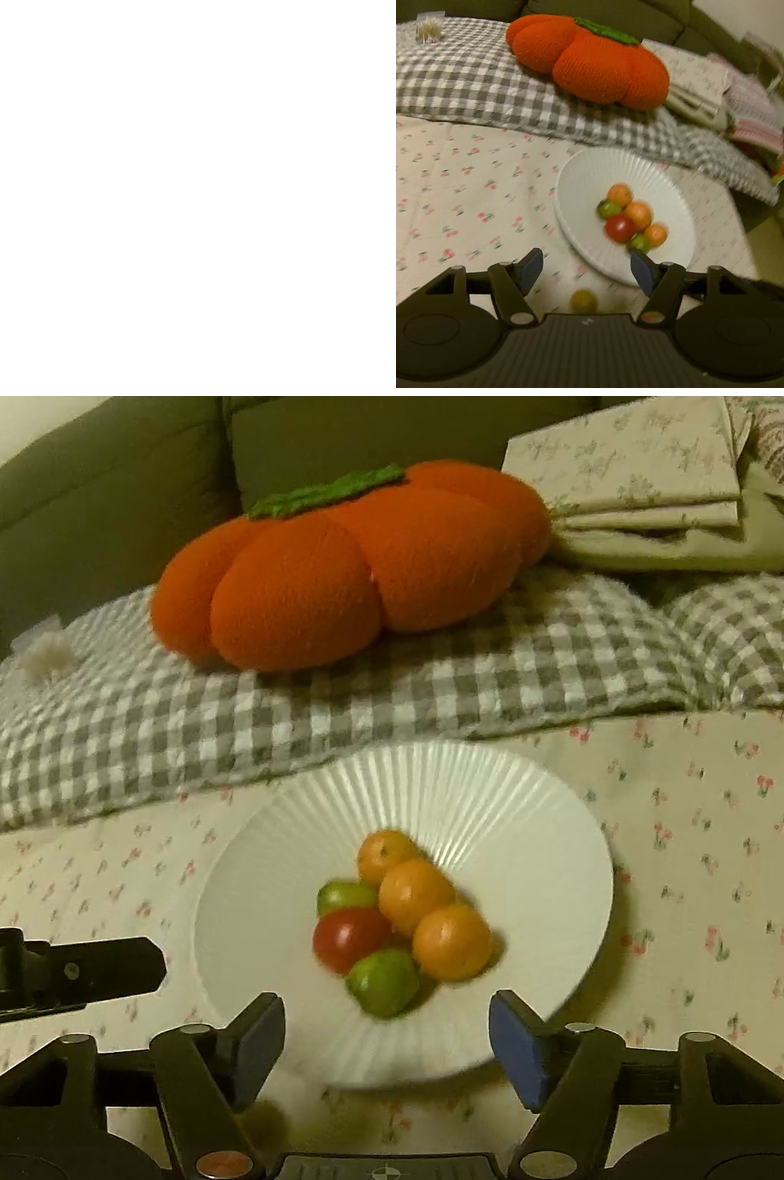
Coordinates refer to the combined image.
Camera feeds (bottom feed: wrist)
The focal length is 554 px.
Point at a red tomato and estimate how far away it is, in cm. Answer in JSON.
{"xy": [350, 940], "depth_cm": 25.3}
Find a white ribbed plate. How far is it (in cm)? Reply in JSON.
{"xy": [460, 802], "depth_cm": 31.4}
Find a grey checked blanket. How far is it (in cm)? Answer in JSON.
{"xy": [313, 708], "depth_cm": 39.6}
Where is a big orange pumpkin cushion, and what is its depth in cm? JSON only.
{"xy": [342, 574], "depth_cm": 33.4}
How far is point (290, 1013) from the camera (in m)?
0.246
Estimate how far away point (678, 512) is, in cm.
38.0
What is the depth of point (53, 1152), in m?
0.052
